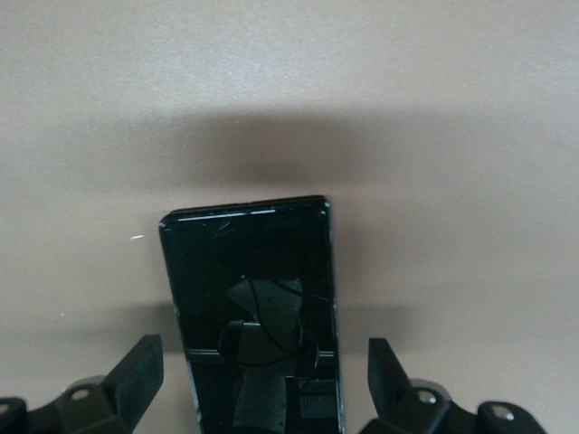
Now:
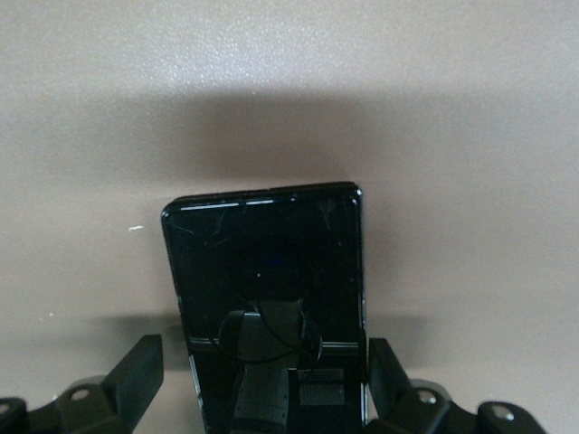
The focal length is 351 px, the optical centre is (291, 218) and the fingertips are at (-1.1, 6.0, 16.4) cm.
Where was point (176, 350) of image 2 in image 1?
[175, 345]
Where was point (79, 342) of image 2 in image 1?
[88, 336]
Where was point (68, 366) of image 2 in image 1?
[76, 359]
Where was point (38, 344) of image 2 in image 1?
[50, 340]
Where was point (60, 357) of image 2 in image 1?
[69, 351]
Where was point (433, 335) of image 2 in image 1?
[416, 322]
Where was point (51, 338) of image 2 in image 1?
[62, 334]
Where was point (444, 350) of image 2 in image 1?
[428, 335]
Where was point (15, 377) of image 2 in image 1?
[28, 370]
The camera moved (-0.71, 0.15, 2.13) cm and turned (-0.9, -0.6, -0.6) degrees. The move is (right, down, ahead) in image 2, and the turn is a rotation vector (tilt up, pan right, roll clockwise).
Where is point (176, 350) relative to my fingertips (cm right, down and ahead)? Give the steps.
Same point in image 1: (175, 345)
Lens distortion: small
Without the rotation = (175, 345) rotated by (0.9, 0.6, 0.6) degrees = (178, 337)
Parallax in y = 337 - 350 = -13 px
Pixels from centre = 337 - 218 = 119 px
Depth = (focal length * move down - pixels from centre * move ahead) / parallax = (351 * 0.15 - 119 * 2.13) / (-13) = (52.65 - 253.47) / (-13) = -200.82 / (-13) = 15.4 cm
Right of the camera = (x - centre x) * depth / focal length = (176 - 291) * 15.4 / 351 = -5.0 cm
Down from the camera = (y - centre y) * depth / focal length = (350 - 218) * 15.4 / 351 = 5.8 cm
From the fingertips = (right, down, depth) - fingertips = (-5.0, 5.8, 15.4) - (-1.1, 6.0, 16.4) = (-3.9, -0.2, -1.0) cm
Would closing now pinch that exact spot? maybe
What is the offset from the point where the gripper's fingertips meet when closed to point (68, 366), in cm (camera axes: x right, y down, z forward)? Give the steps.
Same point in image 1: (76, 359)
Lens distortion: small
Without the rotation = (76, 359) rotated by (0.9, 0.6, 0.6) degrees = (81, 350)
Parallax in y = 350 - 366 = -16 px
Pixels from centre = 350 - 218 = 132 px
Depth = (focal length * move down - pixels from centre * move ahead) / parallax = (351 * 0.15 - 132 * 2.13) / (-16) = (52.65 - 281.16) / (-16) = -228.51 / (-16) = 14.3 cm
Right of the camera ~ -9.3 cm
Down from the camera ~ 6.1 cm
From the fingertips = (right, down, depth) - fingertips = (-9.3, 6.1, 14.3) - (-1.1, 6.0, 16.4) = (-8.2, 0.1, -2.1) cm
Would closing now pinch that exact spot? no
